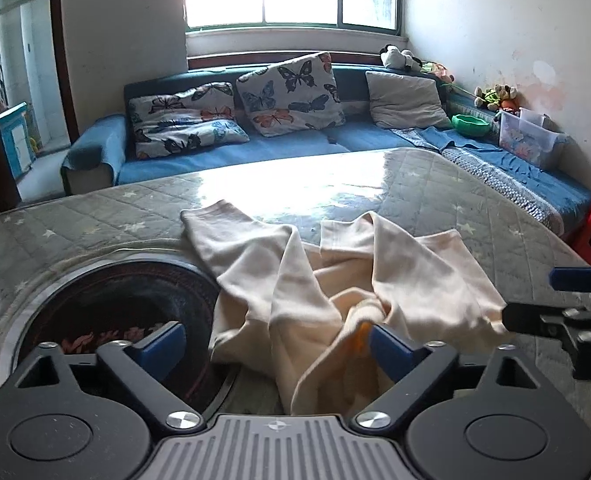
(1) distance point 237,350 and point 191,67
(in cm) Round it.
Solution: 228
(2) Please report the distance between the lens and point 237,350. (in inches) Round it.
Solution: 9
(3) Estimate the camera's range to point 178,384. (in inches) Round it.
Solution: 9
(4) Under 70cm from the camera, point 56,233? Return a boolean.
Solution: true
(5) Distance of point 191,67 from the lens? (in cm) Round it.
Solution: 197
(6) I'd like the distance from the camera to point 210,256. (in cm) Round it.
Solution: 34
